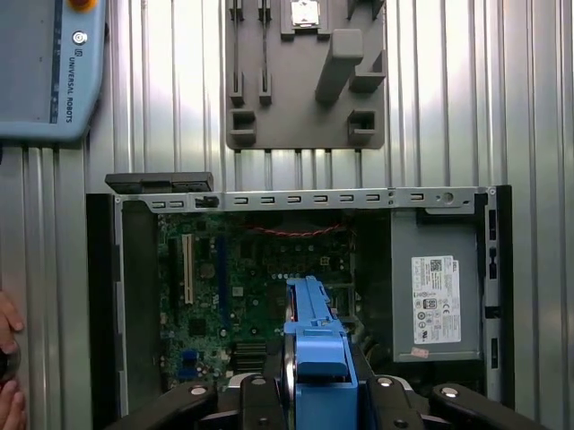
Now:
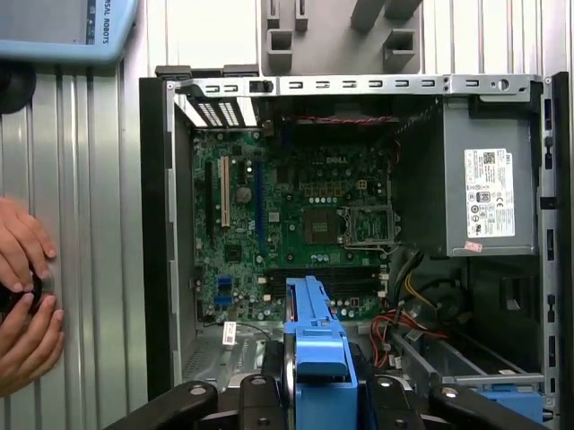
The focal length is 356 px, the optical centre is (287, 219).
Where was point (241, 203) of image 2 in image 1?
[205, 278]
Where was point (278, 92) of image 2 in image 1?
[223, 207]
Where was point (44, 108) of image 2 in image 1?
[10, 180]
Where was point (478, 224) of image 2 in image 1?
[424, 330]
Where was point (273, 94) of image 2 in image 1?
[218, 209]
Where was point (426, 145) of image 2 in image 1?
[379, 241]
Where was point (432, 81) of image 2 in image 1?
[377, 196]
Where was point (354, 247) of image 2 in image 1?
hidden
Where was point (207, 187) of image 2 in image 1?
[171, 263]
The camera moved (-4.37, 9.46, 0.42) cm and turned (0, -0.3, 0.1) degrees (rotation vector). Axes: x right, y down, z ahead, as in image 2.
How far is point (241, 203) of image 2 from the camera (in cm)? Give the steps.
In image 1: (205, 278)
Lens distortion: small
Without the rotation = (205, 278) rotated by (0, 0.3, -0.1) degrees = (207, 278)
Disparity in y = 278 − 203 = 75 px
Pixels from centre = 278 − 219 = 59 px
Depth = (focal length × move down − pixels from centre × move ahead) ÷ disparity = (356 × 9.46 − 59 × 0.42) ÷ 75 = (3367.76 − 24.78) ÷ 75 = 3342.98 ÷ 75 = 44.6 cm
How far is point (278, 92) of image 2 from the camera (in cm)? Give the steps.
In image 1: (223, 207)
Lens distortion: small
Without the rotation = (223, 207) rotated by (0, 0.3, -0.1) degrees = (225, 207)
Disparity in y = 207 − 92 = 115 px
Pixels from centre = 207 − 219 = -12 px
Depth = (focal length × move down − pixels from centre × move ahead) ÷ disparity = (356 × 9.46 − (-12) × 0.42) ÷ 115 = (3367.76 − (-5.04)) ÷ 115 = 3372.8 ÷ 115 = 29.3 cm
